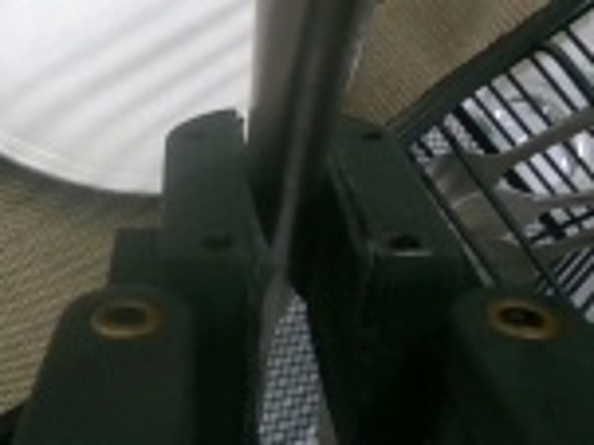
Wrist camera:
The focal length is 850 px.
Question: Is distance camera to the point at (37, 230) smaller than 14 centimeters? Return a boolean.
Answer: False

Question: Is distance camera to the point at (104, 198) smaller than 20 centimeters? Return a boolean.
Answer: False

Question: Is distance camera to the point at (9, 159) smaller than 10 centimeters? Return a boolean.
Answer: False

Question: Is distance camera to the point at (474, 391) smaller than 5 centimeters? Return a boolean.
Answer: False

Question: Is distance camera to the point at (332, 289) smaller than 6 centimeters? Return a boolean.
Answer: False

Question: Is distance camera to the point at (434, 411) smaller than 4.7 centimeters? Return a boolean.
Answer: False

